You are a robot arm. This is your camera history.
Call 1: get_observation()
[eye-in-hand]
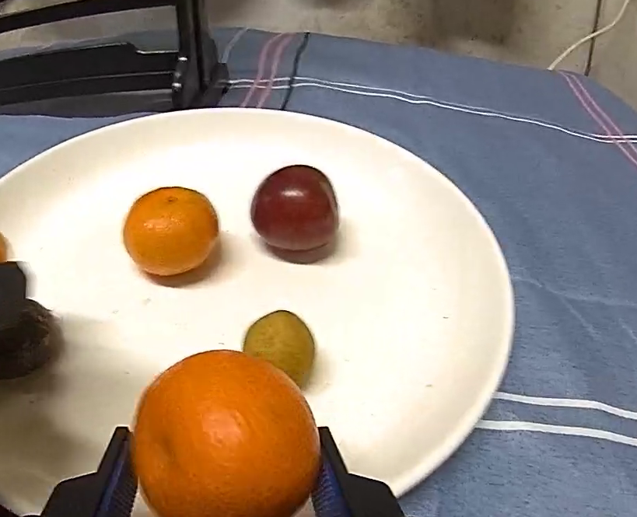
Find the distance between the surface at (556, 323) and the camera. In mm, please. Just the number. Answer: 205
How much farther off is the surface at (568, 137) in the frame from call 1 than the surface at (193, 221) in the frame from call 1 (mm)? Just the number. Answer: 184
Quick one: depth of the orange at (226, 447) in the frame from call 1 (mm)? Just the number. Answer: 86
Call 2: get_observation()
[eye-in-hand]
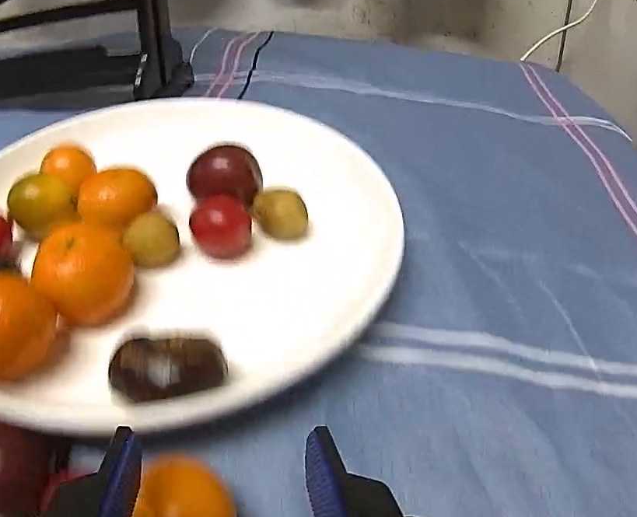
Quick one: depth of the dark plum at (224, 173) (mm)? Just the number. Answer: 237
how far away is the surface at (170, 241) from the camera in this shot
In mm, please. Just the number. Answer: 216
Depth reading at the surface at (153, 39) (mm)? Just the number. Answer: 339
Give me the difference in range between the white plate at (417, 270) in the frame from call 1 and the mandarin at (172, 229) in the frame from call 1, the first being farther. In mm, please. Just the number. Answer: 29
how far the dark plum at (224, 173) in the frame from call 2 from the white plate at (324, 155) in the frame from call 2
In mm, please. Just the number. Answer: 70
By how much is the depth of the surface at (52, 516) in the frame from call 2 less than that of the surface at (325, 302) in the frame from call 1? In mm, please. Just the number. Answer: 133
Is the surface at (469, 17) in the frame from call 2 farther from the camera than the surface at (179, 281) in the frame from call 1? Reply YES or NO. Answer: YES
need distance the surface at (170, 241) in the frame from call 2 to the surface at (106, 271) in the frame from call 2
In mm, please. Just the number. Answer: 41
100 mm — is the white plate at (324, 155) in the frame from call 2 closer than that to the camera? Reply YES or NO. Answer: NO
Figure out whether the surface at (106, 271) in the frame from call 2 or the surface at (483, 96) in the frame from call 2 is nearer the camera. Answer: surface at (106, 271) in the frame from call 2
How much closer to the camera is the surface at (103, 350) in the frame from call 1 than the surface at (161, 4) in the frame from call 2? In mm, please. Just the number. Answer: 164
